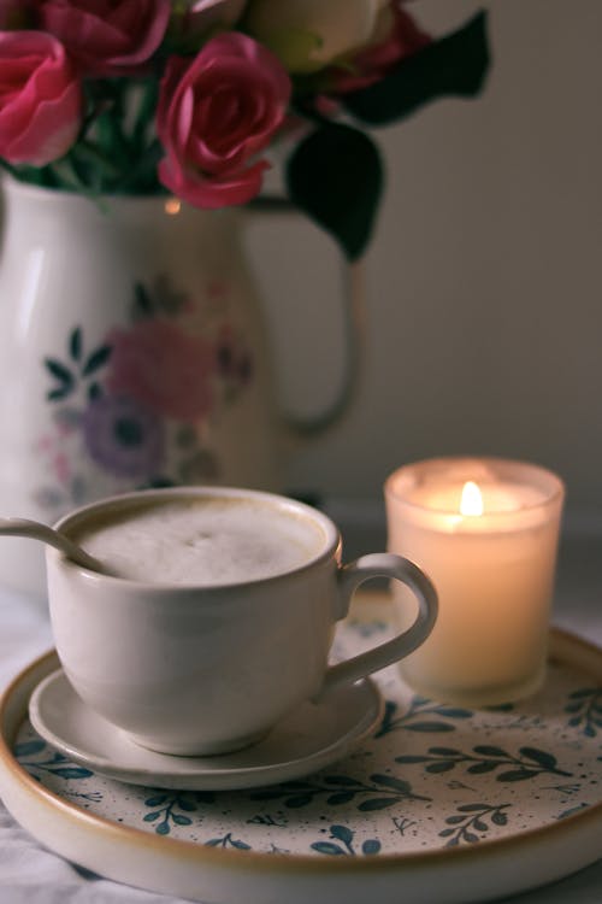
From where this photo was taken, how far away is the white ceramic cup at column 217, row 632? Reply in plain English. The camera is separated from the white ceramic cup at column 217, row 632 by 53.3cm.
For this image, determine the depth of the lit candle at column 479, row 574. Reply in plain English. The lit candle at column 479, row 574 is at a depth of 62.4cm.
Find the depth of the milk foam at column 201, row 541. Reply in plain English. Looking through the camera, the milk foam at column 201, row 541 is about 57.2cm away.
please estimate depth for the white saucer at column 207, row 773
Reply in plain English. The distance between the camera and the white saucer at column 207, row 773 comes out to 55.0cm.
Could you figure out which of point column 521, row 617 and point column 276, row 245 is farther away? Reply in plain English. Seen from the camera, of point column 521, row 617 and point column 276, row 245 the further one is point column 276, row 245.
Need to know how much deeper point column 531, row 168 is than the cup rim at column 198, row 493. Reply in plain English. In this image, point column 531, row 168 is behind the cup rim at column 198, row 493 by roughly 21.6cm.
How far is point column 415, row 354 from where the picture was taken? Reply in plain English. From where the picture was taken, point column 415, row 354 is about 86.4cm away.
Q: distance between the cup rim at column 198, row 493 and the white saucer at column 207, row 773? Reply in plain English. The distance of the cup rim at column 198, row 493 from the white saucer at column 207, row 773 is about 9.8cm.
